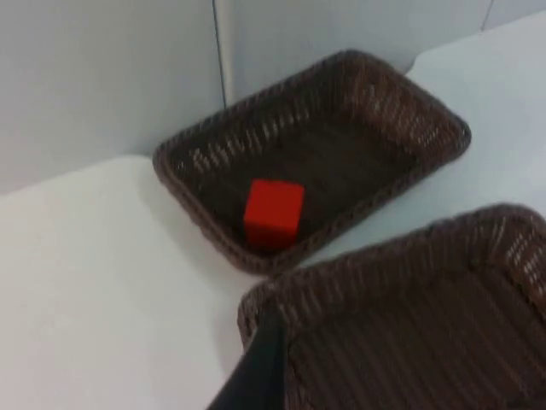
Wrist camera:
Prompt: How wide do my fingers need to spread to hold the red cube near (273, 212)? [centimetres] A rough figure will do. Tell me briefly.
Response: The real width of the red cube near (273, 212) is roughly 5 cm.

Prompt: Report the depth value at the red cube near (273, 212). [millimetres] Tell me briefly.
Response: Relative to the camera, the red cube near (273, 212) sits at a depth of 479 mm.

